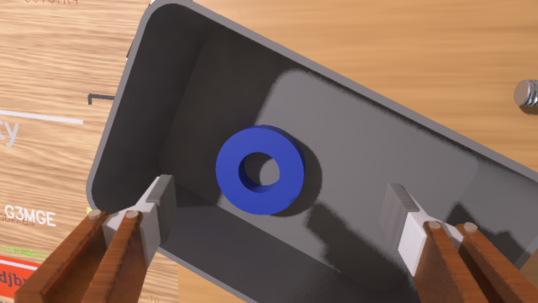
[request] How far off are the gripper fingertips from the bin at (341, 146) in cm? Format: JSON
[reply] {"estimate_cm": 9.6}
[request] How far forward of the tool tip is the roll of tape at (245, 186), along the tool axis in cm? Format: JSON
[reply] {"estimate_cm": 7.0}
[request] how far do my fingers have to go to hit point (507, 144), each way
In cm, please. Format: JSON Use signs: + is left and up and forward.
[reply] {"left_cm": -16.2, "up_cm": 0.2, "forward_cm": 6.5}
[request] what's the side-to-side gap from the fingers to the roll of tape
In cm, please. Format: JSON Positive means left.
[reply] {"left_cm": 2.4}
